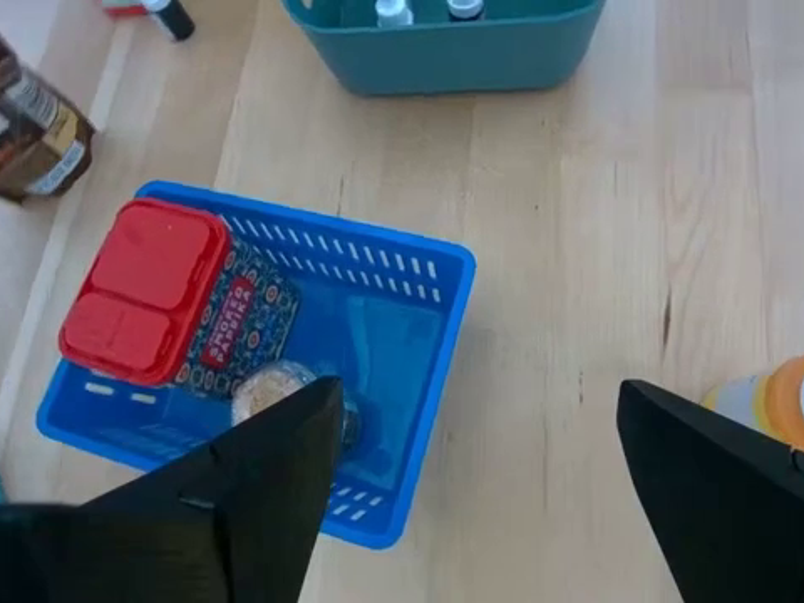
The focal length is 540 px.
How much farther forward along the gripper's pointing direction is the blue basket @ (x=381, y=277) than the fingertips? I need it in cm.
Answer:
13.8
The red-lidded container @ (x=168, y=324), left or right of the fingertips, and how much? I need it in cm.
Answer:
left: 10.0
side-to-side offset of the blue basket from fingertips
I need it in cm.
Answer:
left: 3.2
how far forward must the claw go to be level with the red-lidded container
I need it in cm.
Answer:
7.6
